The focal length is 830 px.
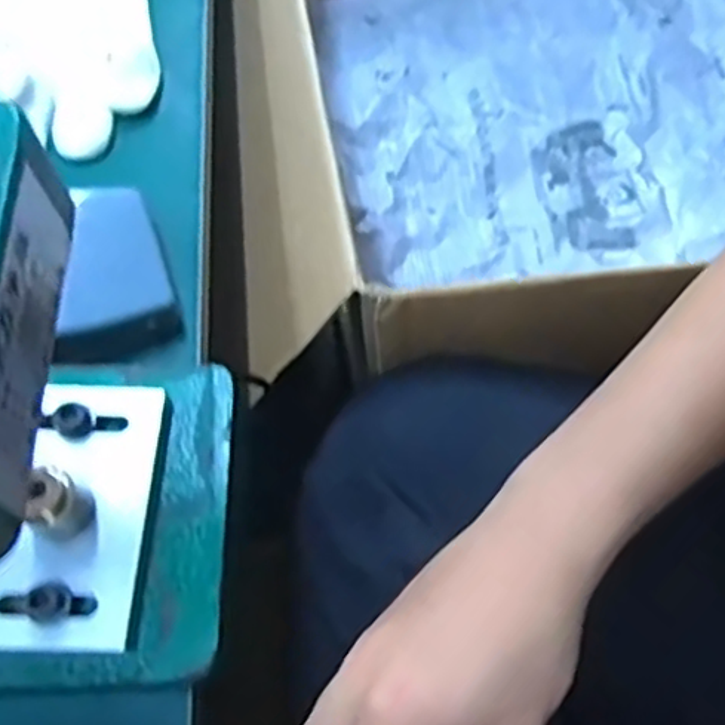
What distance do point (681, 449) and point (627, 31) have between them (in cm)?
47.0

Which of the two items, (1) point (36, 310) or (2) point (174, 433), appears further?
(2) point (174, 433)

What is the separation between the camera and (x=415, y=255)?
0.590 meters

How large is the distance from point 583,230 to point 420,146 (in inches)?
5.34

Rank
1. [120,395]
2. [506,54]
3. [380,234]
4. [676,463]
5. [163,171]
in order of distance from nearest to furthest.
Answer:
[676,463], [120,395], [163,171], [380,234], [506,54]

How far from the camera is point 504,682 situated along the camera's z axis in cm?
28.9

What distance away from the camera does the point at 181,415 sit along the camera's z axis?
1.148 feet

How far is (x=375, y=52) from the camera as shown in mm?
656

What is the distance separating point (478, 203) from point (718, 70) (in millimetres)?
236

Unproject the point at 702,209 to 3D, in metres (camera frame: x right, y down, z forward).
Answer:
(0.247, -0.111, 0.582)

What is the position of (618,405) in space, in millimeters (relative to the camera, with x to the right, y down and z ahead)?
(103, 17, 322)

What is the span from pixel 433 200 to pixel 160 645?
1.278ft

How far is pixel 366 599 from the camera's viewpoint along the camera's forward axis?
1.247ft

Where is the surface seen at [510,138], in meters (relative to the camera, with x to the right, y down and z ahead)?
(0.113, -0.168, 0.620)

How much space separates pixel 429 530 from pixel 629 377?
0.379 feet

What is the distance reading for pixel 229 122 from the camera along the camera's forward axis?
50.7 centimetres

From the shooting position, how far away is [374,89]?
0.627 meters

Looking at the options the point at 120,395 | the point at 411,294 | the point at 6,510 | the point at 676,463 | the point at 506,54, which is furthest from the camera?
the point at 506,54

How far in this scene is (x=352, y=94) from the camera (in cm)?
62.6

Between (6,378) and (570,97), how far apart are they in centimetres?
54.9

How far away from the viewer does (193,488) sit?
340 millimetres

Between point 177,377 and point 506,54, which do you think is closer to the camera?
point 177,377

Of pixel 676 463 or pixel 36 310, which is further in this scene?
pixel 676 463
